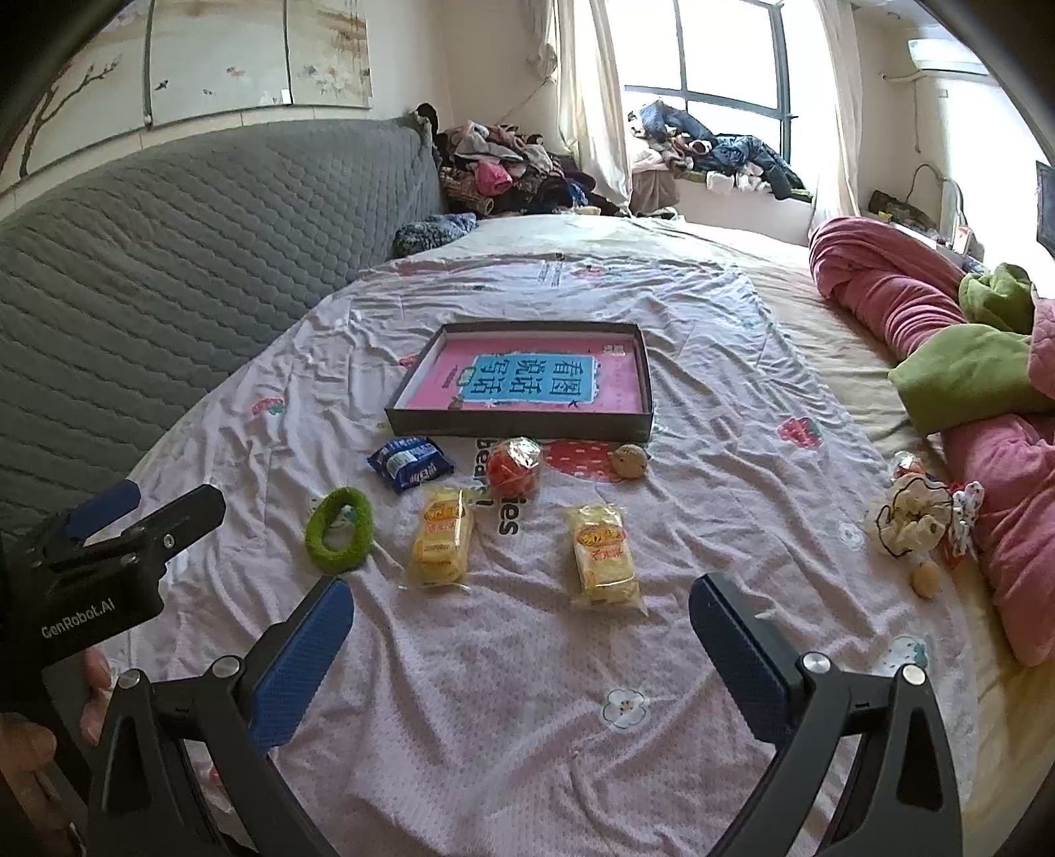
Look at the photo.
pos of the blue wrapper relative to cam, x right, y down, z forward, in mm
(-119, 2, 393)
In mm, what is the displacement from the camera's optical center to the yellow rice cracker packet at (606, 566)? Use the axes x right, y down, z forward.
(57, 74, 272)
